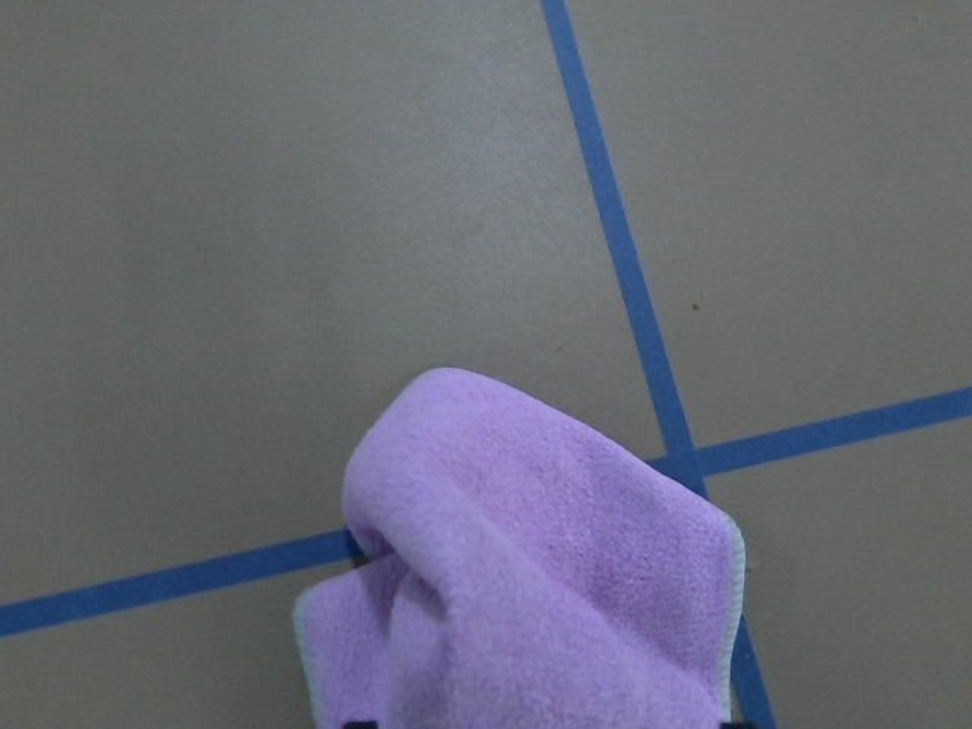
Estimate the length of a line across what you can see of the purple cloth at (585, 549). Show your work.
Real span ≈ 12.2 cm
Opposite edges: (363, 549), (741, 549)
Apparent span = 741 - 363 = 378 px
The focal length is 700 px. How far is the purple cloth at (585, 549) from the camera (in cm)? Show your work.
Depth = focal length · real span / apparent span = 700 · 12.2 / 378 = 22.6 cm
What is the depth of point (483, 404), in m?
0.223
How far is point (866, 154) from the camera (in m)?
0.282
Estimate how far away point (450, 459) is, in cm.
20.0
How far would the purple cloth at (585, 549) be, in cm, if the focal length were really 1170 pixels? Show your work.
Depth = focal length · real span / apparent span = 1170 · 12.2 / 378 = 37.8 cm
